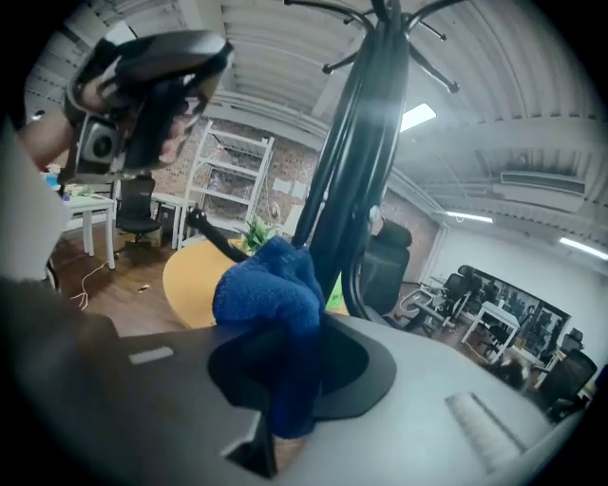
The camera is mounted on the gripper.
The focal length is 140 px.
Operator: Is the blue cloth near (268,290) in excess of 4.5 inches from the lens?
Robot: Nope
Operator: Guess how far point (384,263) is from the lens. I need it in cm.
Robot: In camera coordinates, point (384,263) has a depth of 88.9 centimeters.
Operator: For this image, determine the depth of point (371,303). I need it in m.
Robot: The estimated depth of point (371,303) from the camera is 0.873 meters.
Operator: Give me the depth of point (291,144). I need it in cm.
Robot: The depth of point (291,144) is 233.8 centimeters.
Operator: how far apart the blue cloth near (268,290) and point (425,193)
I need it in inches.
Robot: Point (425,193) lies at a distance from the blue cloth near (268,290) of about 160.9 inches.
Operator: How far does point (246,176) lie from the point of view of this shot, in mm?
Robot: Point (246,176) appears at a camera distance of 2253 millimeters.
